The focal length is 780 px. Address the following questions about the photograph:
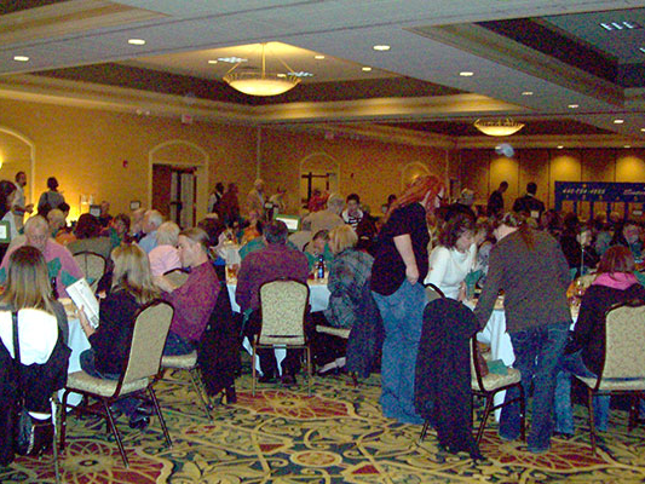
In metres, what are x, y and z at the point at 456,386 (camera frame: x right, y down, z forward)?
(0.75, 0.81, 4.41)

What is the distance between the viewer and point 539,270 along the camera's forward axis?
4517 millimetres

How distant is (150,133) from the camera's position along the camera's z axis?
15.7 meters

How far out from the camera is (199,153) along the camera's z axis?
54.9ft

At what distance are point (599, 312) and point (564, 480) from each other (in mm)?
1034

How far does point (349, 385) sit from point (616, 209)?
14237 millimetres

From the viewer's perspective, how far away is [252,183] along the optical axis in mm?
17994

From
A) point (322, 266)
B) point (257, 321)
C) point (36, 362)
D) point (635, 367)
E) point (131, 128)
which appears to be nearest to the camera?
point (36, 362)

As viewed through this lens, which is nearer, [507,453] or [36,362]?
[36,362]

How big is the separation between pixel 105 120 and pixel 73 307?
1037 cm

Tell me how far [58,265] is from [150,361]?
147 cm

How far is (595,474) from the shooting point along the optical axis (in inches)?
172

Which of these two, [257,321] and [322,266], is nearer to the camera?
[257,321]

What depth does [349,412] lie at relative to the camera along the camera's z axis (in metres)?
5.51

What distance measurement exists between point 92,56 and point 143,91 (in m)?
5.43

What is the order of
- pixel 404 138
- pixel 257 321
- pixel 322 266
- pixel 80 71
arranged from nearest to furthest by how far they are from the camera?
pixel 257 321, pixel 322 266, pixel 80 71, pixel 404 138

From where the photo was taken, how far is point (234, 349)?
214 inches

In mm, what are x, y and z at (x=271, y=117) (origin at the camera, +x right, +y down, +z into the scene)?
(-1038, -2532, 16012)

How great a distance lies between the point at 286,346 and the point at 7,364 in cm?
244

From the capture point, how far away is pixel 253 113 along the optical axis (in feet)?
53.0

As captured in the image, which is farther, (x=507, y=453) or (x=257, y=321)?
(x=257, y=321)

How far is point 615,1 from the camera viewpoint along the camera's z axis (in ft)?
17.9

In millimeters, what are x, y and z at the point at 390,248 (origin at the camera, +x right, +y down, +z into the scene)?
(431, 42, 4990)
